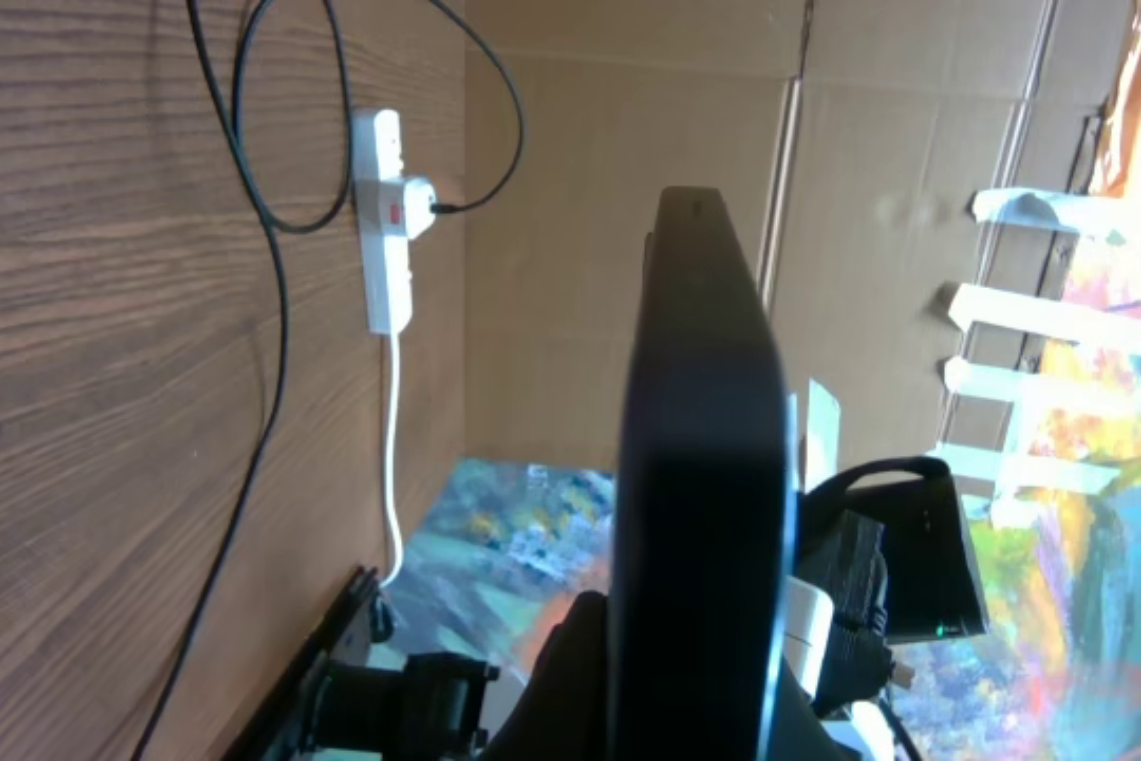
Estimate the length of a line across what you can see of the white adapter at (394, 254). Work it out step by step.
True size ~ 21.0 cm
Edges: (394, 110), (394, 335)
Size in pixels = 335 - 110 = 225 px
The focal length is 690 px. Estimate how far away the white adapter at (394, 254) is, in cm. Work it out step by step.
Depth = focal length * true size / size in pixels = 690 * 21.0 / 225 = 64.4 cm
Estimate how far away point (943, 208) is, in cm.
96.6
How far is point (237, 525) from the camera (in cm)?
47.4
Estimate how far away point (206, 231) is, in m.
0.411
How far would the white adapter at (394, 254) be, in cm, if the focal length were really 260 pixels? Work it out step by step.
Depth = focal length * true size / size in pixels = 260 * 21.0 / 225 = 24.3 cm
